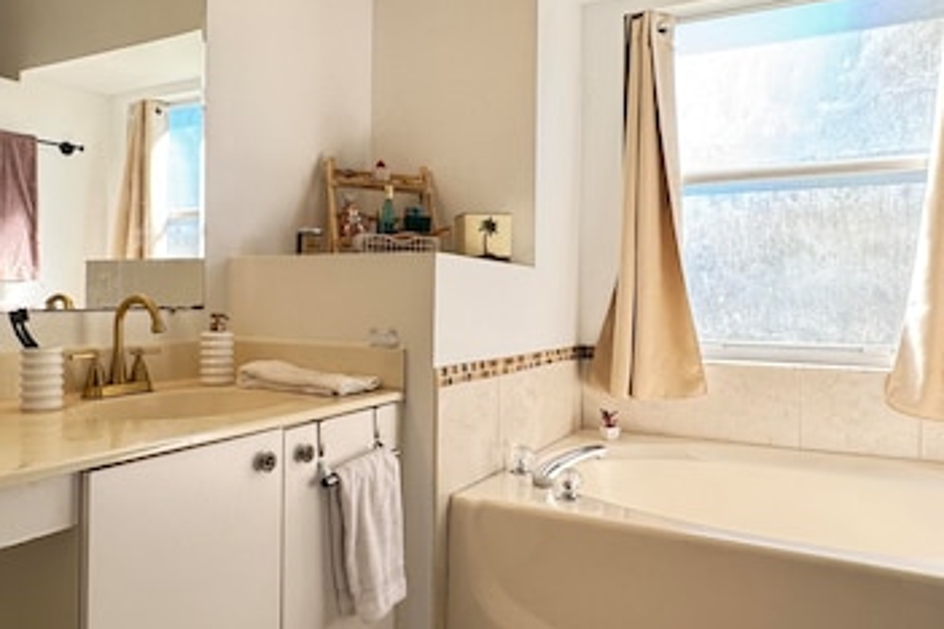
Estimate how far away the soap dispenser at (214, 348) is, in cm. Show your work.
Endpoints: (216, 312), (216, 385)
Actual span ≈ 19.2 cm
Span in pixels = 385 − 312 = 73 px
Focal length ≈ 680 px
Depth = focal length × actual span / span in pixels = 680 × 19.2 / 73 = 178.8 cm
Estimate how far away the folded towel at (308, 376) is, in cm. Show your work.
Endpoints: (237, 368), (380, 387)
Actual span ≈ 35.9 cm
Span in pixels = √((380 − 237)² + (387 − 368)²) = 144 px
Depth = focal length × actual span / span in pixels = 680 × 35.9 / 144 = 169.5 cm
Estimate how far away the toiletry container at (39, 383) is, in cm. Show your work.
Endpoints: (41, 347), (41, 411)
Actual span ≈ 13.3 cm
Span in pixels = 411 − 347 = 64 px
Depth = focal length × actual span / span in pixels = 680 × 13.3 / 64 = 141.3 cm
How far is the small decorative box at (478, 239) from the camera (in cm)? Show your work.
Endpoints: (452, 236), (512, 236)
Actual span ≈ 19.3 cm
Span in pixels = 512 − 452 = 60 px
Depth = focal length × actual span / span in pixels = 680 × 19.3 / 60 = 218.7 cm
